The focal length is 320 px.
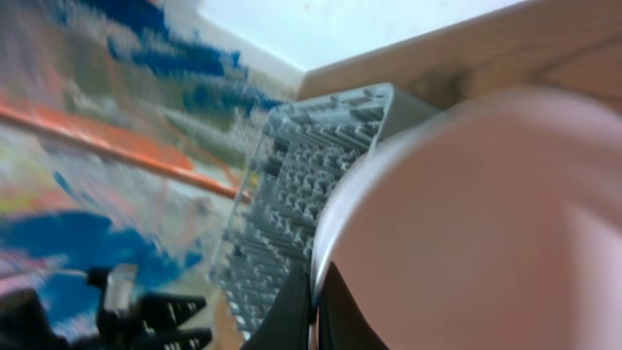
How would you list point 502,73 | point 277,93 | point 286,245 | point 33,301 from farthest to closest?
point 277,93
point 286,245
point 502,73
point 33,301

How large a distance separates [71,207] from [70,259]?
0.138 meters

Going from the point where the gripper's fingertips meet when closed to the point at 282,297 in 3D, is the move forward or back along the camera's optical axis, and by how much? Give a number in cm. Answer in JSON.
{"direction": "back", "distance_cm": 2.4}

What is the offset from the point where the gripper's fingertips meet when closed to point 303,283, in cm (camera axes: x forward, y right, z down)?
(-1.6, -0.1, -0.8)

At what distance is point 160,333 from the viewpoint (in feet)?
1.076

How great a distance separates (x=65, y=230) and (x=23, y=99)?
1.089 ft

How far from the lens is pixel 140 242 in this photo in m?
0.879

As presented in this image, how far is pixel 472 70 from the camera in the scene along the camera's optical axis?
0.410 metres

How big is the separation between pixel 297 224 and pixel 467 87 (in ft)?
1.282

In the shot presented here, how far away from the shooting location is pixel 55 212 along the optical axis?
79.2 cm

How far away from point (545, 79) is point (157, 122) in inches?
33.23

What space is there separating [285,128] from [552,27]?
21.03 inches

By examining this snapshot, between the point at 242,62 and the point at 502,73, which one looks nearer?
the point at 502,73

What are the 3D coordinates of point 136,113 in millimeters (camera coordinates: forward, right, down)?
(829, -454, -159)

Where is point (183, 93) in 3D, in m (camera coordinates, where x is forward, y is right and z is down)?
(0.866, -0.344, -0.219)

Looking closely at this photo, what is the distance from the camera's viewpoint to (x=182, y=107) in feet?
2.861

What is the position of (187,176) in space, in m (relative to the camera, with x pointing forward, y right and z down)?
(0.907, -0.349, 0.009)

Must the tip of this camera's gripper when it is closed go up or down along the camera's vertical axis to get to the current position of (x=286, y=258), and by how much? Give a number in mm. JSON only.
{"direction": "down", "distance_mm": 134}

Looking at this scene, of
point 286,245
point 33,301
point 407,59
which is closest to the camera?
point 33,301

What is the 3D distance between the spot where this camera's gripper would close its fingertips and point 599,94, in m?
0.331

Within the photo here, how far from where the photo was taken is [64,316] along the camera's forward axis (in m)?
0.814

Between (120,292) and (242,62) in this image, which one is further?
(242,62)

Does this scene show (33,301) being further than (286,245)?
No

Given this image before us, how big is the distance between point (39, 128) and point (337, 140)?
727mm

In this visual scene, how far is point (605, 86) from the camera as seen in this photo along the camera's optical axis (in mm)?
274

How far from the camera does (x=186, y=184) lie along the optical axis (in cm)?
90.9

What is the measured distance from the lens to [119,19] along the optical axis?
2.549 ft
